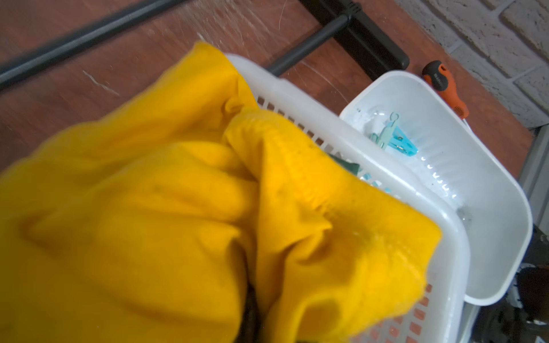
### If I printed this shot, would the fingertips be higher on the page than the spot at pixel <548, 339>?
Yes.

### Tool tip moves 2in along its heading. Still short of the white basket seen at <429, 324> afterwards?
no

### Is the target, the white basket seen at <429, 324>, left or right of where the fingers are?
The answer is right.

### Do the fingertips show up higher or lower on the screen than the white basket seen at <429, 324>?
The fingertips are higher in the photo.

